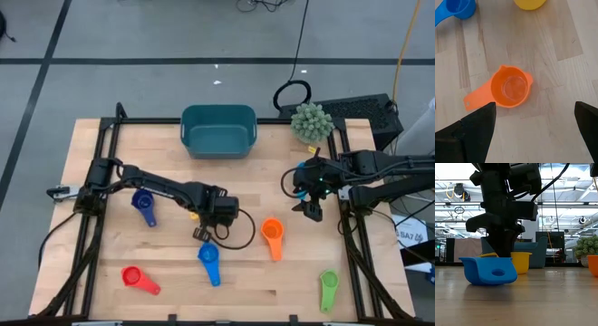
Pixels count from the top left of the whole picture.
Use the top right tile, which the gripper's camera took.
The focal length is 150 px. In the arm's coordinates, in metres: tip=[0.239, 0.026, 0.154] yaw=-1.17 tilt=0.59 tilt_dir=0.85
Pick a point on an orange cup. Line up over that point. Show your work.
Orange cup: at (509, 88)
Where the gripper would land: (552, 107)
Gap right in the image ≈ -0.082 m
Gap up in the image ≈ 0.036 m
Image right, in the arm's axes = (cos(yaw), sin(yaw)) = (cos(-1.17), sin(-1.17)) = (0.390, -0.921)
Image up, in the arm's axes = (-sin(yaw), cos(yaw)) = (0.921, 0.390)
Move = gap right × image right + gap up × image up = -0.082 × (0.390, -0.921) + 0.036 × (0.921, 0.390) = (0.001, 0.090) m
Goal = tip + move = (0.239, 0.026) + (0.001, 0.090) = (0.240, 0.116) m
Length of the move = √(0.001² + 0.090²) = 0.090 m
Lined up before moving (within 0.02 m)? 0.090 ≥ 0.02, so no
